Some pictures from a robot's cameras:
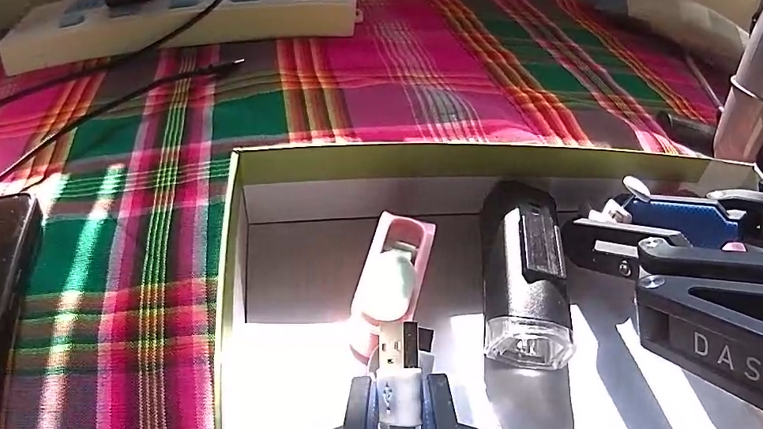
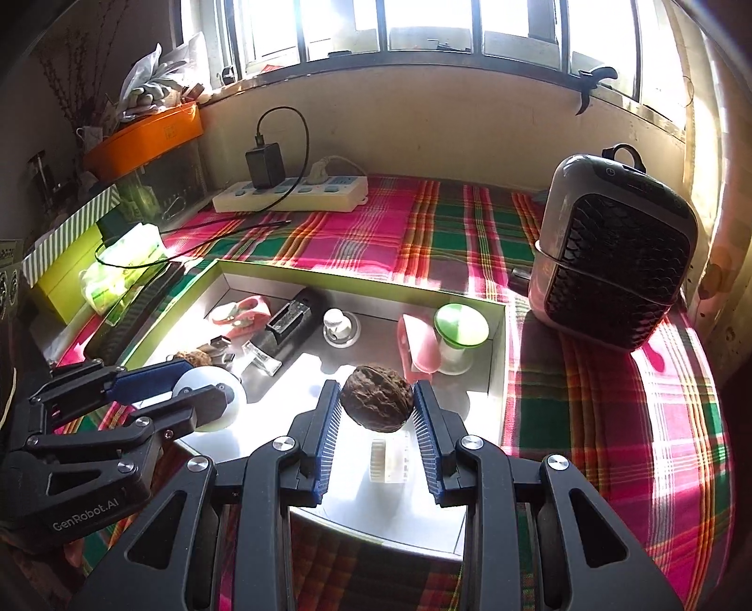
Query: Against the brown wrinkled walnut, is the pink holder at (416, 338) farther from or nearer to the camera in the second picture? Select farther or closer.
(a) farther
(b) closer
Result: a
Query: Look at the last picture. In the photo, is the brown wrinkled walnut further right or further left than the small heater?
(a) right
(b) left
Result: b
